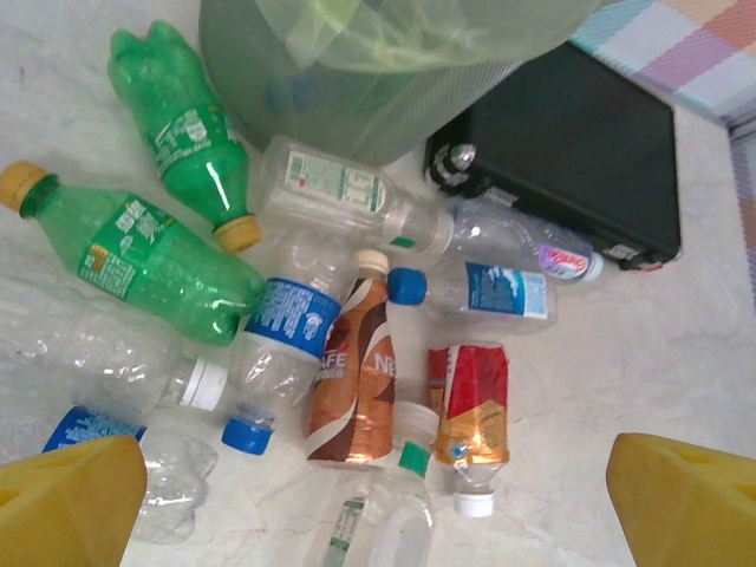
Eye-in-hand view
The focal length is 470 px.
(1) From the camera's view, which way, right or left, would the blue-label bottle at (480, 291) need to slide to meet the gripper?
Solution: left
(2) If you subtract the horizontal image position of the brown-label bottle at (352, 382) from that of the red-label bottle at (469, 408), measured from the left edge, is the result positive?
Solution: yes
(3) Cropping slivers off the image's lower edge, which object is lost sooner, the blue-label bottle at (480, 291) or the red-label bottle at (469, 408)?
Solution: the red-label bottle
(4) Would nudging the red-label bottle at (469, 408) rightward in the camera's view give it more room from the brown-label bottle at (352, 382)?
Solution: yes
